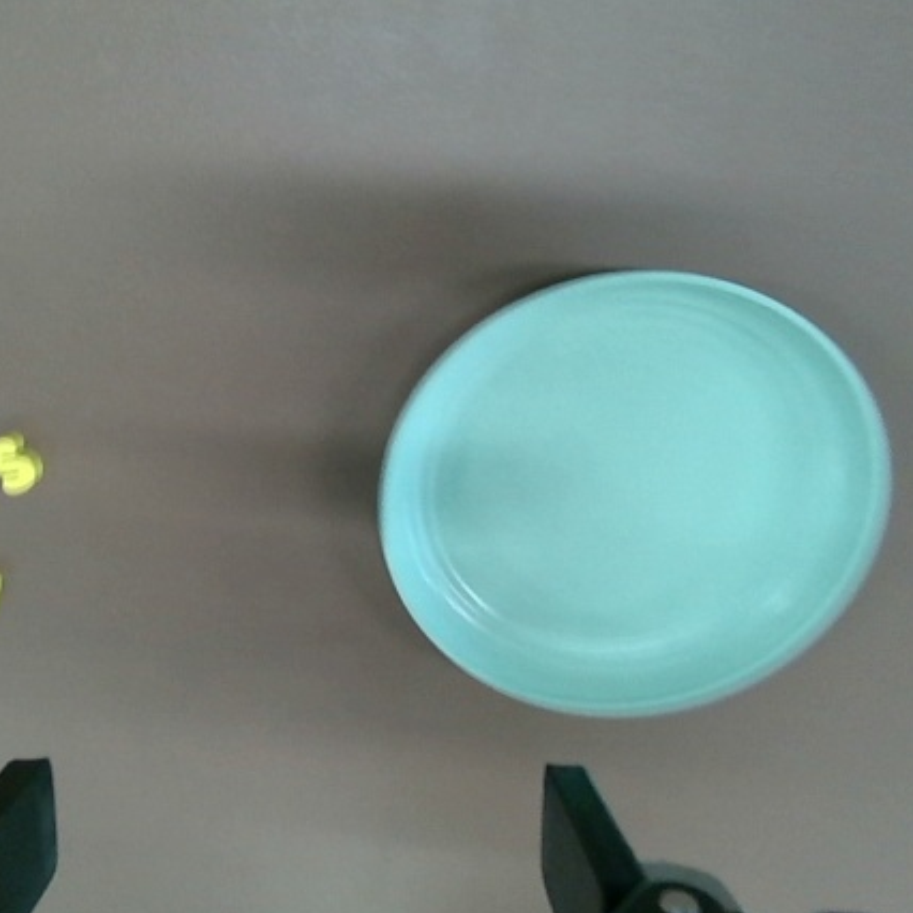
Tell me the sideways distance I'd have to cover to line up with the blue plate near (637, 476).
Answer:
Around 12.9 centimeters to the right.
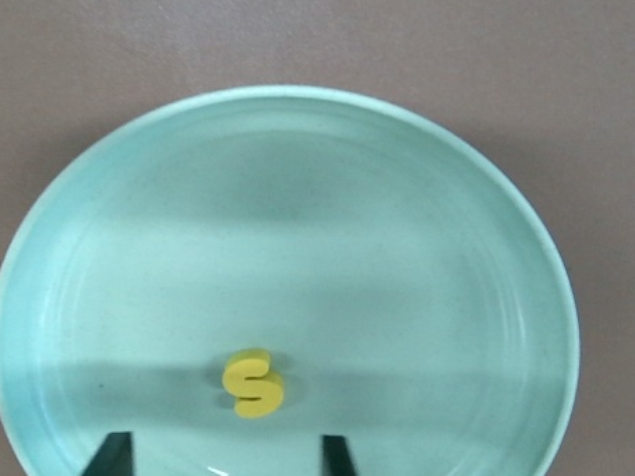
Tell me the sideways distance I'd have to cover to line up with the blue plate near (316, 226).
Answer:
Around 2.8 centimeters to the right.
